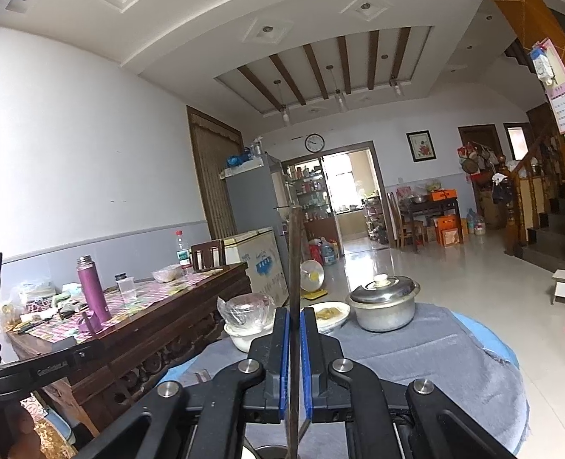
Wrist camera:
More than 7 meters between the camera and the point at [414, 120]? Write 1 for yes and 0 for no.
0
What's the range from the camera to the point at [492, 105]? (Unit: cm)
360
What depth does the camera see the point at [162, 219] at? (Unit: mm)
2177
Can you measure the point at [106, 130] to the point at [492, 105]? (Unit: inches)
247
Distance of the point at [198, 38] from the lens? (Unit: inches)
71
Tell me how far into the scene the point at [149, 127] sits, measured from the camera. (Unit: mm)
2156
